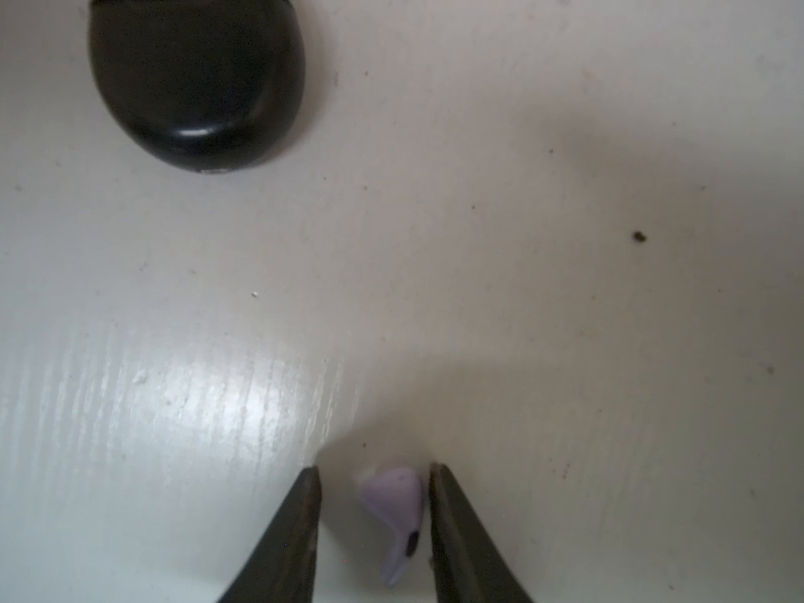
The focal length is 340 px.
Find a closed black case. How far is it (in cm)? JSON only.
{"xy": [198, 78], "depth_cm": 7.5}
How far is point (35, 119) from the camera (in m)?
0.093
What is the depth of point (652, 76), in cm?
9.3
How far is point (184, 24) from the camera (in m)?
0.074
